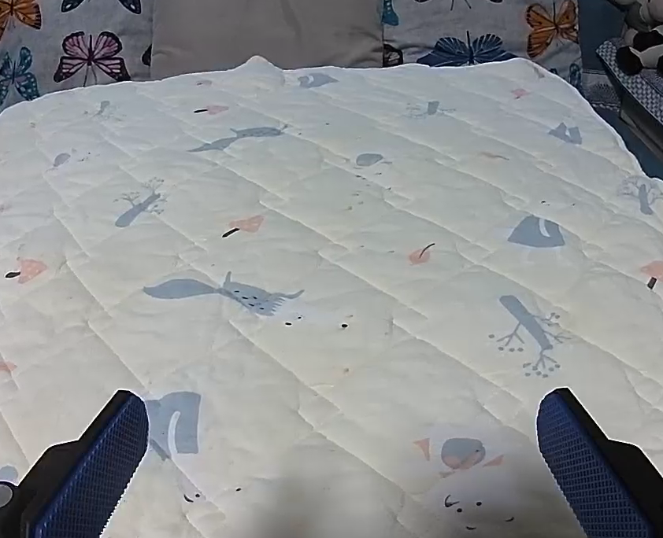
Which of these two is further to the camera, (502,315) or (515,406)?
(502,315)

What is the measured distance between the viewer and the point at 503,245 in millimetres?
331

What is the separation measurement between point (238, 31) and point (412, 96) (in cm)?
72.6

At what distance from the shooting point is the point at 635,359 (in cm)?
25.4

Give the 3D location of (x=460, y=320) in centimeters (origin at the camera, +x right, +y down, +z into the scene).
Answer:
(7.7, 3.1, 28.3)

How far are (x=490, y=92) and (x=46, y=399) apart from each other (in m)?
0.544

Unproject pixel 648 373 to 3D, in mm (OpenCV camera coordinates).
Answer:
(193, 65, 245)

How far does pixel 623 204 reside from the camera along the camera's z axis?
368 mm

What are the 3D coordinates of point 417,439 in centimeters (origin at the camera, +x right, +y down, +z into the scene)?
(4.3, 8.5, 22.8)

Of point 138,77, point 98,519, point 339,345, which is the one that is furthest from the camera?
point 138,77

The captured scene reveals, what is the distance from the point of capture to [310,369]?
26.1 cm

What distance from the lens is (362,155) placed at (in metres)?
0.419

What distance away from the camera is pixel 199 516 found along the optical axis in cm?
19.9

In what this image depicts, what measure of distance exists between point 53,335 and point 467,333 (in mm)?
261

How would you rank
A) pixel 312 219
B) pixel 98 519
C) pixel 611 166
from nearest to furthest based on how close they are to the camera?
pixel 98 519, pixel 312 219, pixel 611 166

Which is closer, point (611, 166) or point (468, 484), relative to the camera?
point (468, 484)

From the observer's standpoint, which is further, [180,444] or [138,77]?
[138,77]

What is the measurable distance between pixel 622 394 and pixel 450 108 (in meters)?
0.361

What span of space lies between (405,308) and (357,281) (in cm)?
3.7

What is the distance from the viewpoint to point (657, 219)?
13.80 inches

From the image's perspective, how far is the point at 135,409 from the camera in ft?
0.321

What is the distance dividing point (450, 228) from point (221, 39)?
3.135 ft

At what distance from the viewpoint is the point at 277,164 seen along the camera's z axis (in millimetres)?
411
